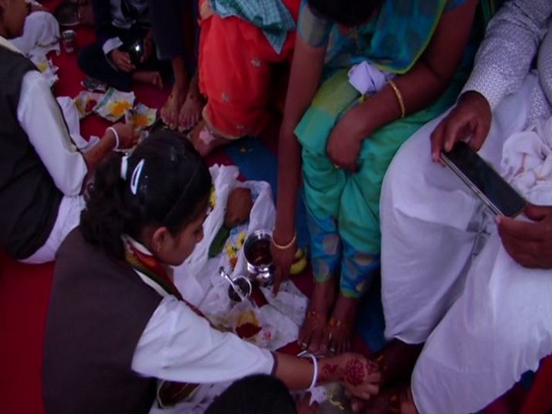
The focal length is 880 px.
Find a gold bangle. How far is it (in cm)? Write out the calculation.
Position in the image: (398, 97)
Edge pixels: (391, 80), (404, 116)
Size in pixels = sqrt((404 - 391)**2 + (116 - 80)**2) = 38 px
Actual size ~ 6.4 cm
Distance = focal length * actual size / size in pixels = 880 * 6.4 / 38 = 148.2 cm
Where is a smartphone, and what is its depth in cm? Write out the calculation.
Position in the image: (484, 180)
Edge pixels: (451, 150), (519, 212)
Size in pixels = sqrt((519 - 451)**2 + (212 - 150)**2) = 92 px
Actual size ~ 13.9 cm
Distance = focal length * actual size / size in pixels = 880 * 13.9 / 92 = 133.0 cm
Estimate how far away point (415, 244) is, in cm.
143.5
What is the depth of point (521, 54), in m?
1.490
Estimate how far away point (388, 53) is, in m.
1.494
